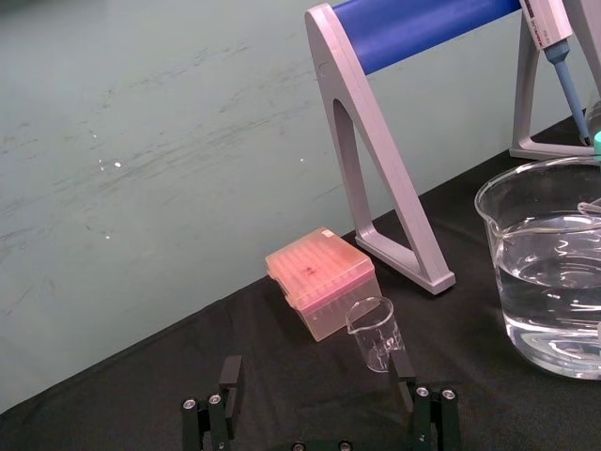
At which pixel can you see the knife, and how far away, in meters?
I can't spot any knife.
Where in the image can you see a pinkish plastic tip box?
[319, 291]
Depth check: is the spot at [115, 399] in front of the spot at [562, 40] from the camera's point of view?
nope
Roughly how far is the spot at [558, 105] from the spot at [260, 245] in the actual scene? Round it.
Straight-line distance, the spot at [558, 105] to the spot at [260, 245]: 0.74 metres.
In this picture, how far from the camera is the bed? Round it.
No bed in view, so I can't say.
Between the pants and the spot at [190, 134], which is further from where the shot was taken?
This photo doesn't show any pants.
